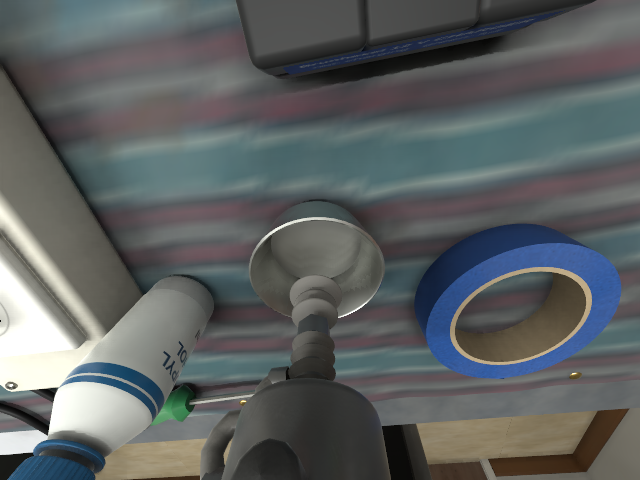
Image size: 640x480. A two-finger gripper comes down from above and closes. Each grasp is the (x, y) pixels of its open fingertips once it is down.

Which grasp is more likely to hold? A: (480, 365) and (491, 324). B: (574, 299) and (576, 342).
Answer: A

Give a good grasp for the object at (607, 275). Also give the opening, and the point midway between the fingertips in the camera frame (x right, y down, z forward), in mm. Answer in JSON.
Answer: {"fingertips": [[534, 279], [603, 239]], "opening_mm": 42, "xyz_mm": [156, 13, 161]}

